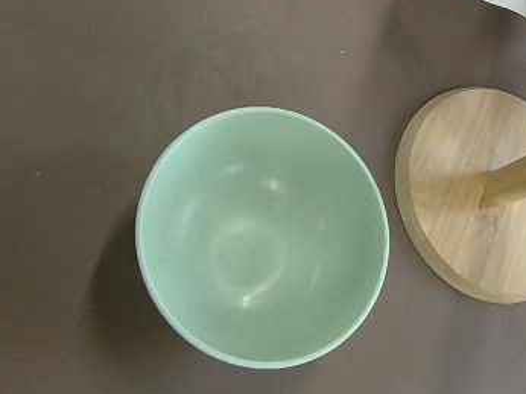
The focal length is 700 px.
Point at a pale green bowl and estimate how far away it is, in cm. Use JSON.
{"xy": [263, 236], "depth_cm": 40.6}
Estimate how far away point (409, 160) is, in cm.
46.2
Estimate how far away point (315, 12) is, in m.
0.486
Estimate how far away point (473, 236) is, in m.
0.461
